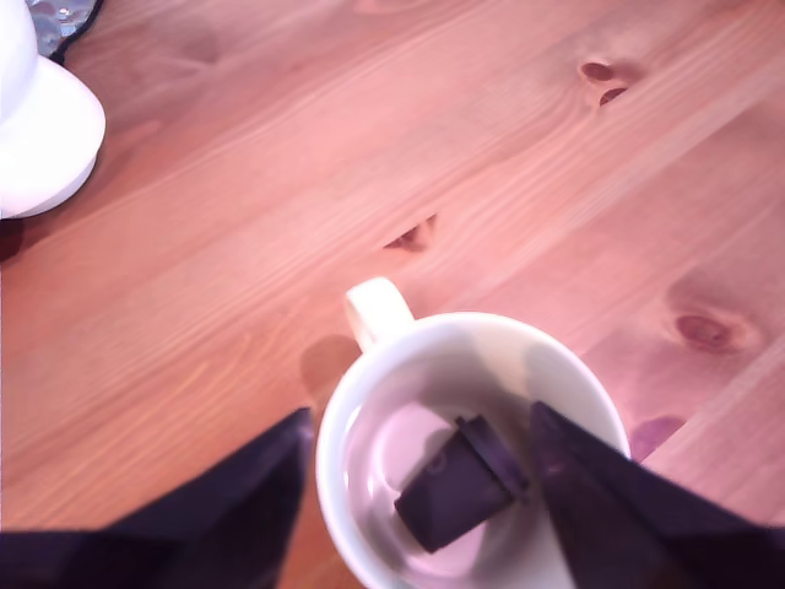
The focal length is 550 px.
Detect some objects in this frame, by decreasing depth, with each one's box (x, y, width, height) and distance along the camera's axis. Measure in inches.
white ceramic object: [0, 0, 105, 218], 9.2 in
white mug: [316, 277, 313, 312], 7.9 in
black plastic part: [395, 416, 132, 136], 7.1 in

